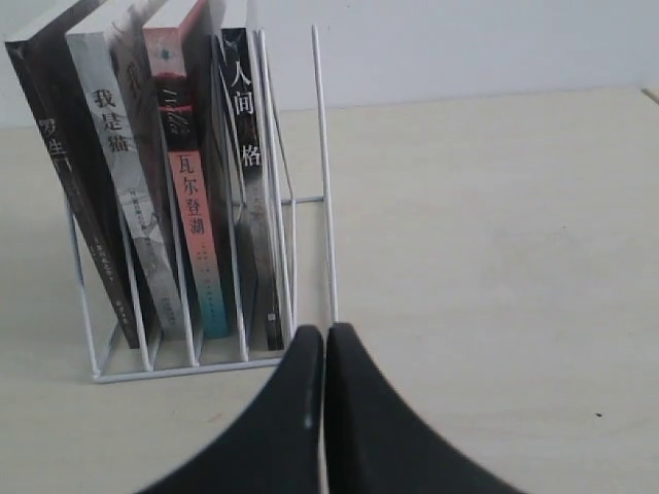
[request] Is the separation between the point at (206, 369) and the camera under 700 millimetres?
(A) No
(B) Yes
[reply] B
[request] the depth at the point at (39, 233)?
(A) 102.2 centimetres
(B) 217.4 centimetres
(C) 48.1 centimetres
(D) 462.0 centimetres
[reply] C
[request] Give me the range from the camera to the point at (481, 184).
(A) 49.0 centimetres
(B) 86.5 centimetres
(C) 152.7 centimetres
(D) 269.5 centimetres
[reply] A
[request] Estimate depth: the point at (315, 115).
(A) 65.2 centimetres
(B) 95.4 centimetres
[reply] A
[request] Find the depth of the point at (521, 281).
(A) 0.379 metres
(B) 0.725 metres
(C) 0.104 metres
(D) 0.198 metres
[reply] A
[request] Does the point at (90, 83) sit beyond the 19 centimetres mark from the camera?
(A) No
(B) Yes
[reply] B
